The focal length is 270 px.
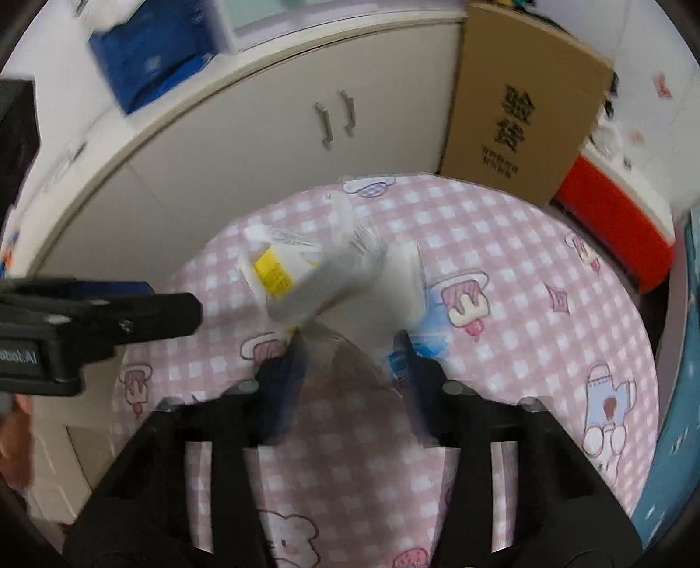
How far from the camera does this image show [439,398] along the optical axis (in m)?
0.073

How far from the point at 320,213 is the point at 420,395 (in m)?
0.191

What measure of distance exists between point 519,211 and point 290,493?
0.306 m

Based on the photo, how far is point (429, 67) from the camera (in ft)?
1.886

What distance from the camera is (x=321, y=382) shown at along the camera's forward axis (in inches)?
6.81

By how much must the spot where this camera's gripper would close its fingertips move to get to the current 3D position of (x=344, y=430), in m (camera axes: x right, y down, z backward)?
(-0.006, 0.071, -0.028)

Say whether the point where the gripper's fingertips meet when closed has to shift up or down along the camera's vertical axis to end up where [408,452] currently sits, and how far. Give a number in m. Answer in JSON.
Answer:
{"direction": "down", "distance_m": 0.085}

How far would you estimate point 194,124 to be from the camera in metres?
0.319

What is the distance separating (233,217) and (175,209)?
136mm

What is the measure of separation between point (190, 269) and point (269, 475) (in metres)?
0.191

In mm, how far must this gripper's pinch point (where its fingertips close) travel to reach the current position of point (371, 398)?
63

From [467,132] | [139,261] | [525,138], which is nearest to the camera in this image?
[139,261]

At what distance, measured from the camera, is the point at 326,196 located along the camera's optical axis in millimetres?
245

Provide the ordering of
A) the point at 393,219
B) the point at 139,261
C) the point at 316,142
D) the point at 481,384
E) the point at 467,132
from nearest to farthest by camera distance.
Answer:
the point at 481,384
the point at 393,219
the point at 139,261
the point at 316,142
the point at 467,132

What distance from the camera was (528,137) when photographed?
631 mm

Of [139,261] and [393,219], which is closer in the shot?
[393,219]

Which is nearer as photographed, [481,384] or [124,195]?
[481,384]

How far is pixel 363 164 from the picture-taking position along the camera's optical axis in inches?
28.05

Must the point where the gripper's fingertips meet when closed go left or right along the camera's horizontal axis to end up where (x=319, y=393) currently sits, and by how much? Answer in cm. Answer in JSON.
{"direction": "left", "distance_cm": 2.3}

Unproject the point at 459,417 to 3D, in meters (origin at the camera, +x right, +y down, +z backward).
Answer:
(0.030, 0.042, -0.063)

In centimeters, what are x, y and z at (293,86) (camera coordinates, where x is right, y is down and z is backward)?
(-10.5, -32.7, -39.3)

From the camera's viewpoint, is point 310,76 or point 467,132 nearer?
point 310,76

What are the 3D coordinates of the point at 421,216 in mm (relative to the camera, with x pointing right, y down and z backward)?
(60, -46, -226)

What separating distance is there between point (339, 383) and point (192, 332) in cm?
10.7

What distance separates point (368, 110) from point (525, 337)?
1.945 feet

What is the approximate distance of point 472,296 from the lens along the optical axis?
0.624 ft

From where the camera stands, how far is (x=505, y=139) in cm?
70.3
